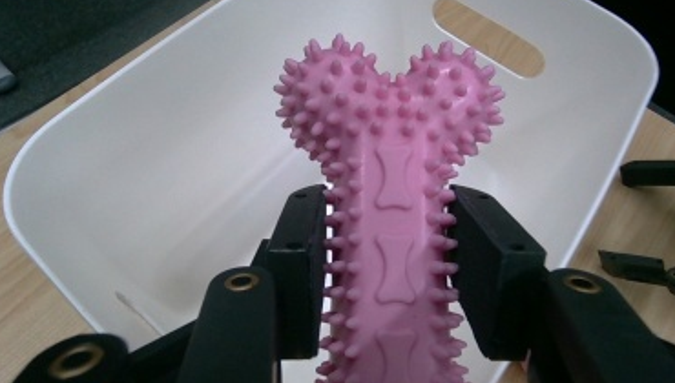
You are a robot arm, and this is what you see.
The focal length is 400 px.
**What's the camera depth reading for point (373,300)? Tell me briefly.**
78 mm from the camera.

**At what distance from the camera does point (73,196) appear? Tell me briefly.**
Looks like 171 mm.

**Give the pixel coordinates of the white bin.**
(172,159)

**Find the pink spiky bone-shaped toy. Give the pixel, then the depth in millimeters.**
(391,196), 84 mm

